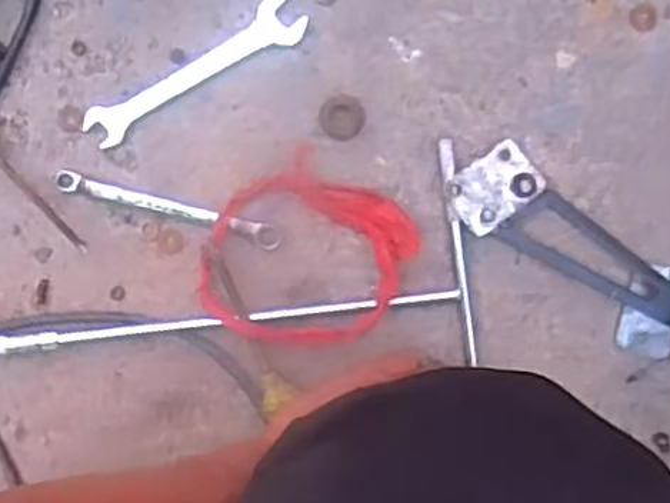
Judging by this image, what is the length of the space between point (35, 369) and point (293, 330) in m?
0.168

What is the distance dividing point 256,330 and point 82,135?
0.157 m

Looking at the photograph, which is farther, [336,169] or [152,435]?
[152,435]

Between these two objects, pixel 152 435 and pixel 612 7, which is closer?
pixel 612 7

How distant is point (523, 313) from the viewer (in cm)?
53.1

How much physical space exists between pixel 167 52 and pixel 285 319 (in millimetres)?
171

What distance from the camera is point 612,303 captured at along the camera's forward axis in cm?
52.9

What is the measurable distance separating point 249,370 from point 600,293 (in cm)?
21.3

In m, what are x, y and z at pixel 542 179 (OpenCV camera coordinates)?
(0.119, -0.041, 0.517)

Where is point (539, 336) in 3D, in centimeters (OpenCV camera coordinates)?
(12.0, 5.0, 53.3)

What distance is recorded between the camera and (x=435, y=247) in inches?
20.88

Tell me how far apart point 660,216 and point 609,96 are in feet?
0.246

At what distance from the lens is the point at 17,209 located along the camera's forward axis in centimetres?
53.9

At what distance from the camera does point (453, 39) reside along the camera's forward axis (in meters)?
0.516

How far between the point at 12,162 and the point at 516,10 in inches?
12.18

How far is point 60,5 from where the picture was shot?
20.53 inches

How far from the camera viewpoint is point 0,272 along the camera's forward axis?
1.800 feet

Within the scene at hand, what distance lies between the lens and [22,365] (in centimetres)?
55.8

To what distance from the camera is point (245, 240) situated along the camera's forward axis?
1.743 feet

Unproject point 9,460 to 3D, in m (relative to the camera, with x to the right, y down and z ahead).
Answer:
(-0.208, 0.134, 0.567)

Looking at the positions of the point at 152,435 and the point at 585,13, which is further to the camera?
the point at 152,435
